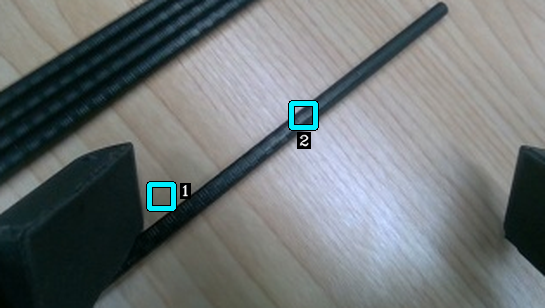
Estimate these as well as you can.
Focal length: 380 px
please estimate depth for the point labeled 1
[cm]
9.9 centimeters.

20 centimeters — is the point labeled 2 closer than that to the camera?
Yes.

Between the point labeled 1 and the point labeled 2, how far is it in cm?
4.3 centimeters.

